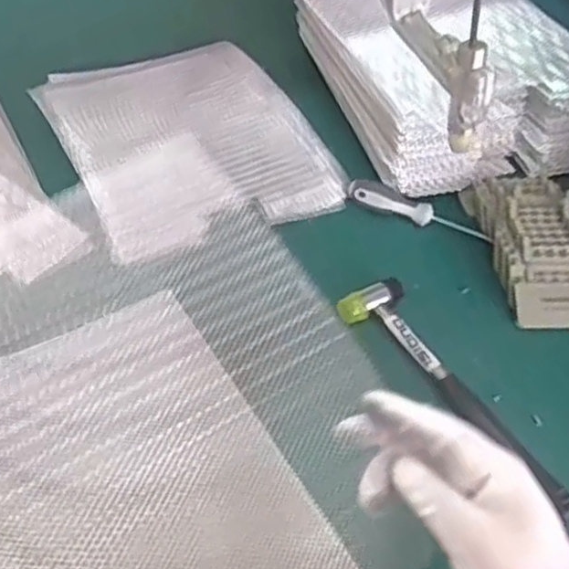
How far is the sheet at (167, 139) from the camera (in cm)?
81.2
